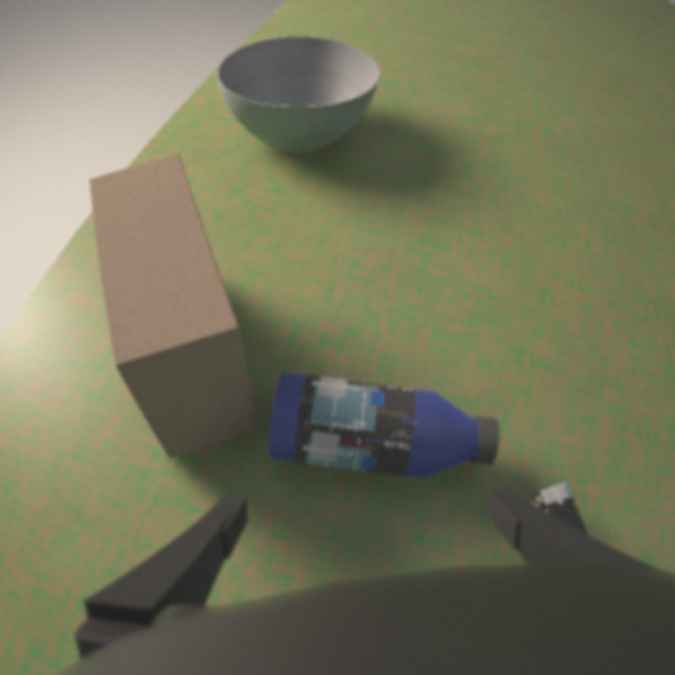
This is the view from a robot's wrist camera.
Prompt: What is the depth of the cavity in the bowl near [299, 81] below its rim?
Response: 0.08 meters

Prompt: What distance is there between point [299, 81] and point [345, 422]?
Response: 0.43 meters

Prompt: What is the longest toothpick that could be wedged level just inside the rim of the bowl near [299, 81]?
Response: 0.16 meters

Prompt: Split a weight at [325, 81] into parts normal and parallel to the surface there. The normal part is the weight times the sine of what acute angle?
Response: 31°

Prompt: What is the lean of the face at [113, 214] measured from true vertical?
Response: 90°

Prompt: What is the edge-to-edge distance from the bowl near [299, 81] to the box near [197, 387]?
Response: 0.14 meters

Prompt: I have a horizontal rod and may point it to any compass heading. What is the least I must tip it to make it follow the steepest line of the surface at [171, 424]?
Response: 90°

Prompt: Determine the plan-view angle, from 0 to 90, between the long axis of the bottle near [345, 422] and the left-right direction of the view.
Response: 7°

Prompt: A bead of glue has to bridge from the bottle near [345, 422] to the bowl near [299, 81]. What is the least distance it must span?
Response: 0.24 meters

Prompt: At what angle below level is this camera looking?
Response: 56°

